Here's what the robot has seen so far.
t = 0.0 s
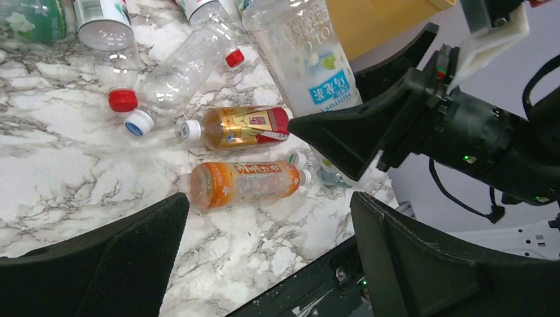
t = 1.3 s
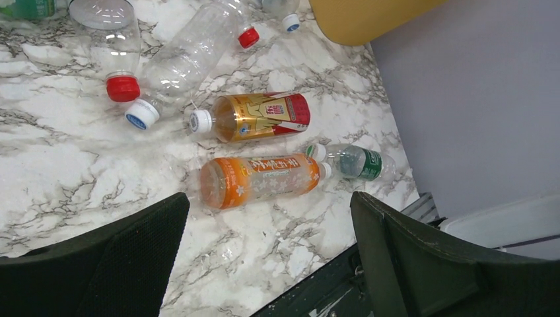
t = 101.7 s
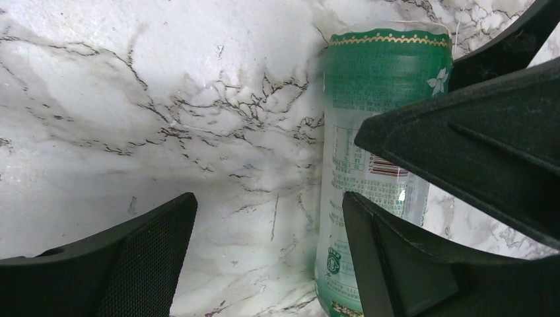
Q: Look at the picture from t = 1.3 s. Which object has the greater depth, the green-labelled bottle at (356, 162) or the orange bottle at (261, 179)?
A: the green-labelled bottle
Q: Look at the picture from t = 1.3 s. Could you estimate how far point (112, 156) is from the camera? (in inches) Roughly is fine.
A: 13 in
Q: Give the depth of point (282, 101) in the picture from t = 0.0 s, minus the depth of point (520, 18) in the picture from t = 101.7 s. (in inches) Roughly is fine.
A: 17 in
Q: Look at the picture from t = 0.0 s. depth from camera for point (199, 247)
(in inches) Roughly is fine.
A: 16 in
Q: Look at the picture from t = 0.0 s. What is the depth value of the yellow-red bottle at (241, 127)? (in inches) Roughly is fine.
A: 17 in
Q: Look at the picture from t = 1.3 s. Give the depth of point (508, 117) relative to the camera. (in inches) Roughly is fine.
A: 25 in
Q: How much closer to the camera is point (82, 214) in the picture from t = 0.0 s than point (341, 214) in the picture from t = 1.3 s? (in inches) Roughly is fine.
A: 9 in
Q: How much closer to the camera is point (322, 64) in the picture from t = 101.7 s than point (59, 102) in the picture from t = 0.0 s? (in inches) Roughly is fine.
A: 6 in
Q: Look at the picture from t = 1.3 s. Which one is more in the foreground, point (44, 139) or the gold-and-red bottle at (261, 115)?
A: point (44, 139)
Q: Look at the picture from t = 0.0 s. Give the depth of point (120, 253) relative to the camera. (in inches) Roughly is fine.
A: 3 in
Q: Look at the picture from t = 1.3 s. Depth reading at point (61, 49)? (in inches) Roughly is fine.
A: 12 in
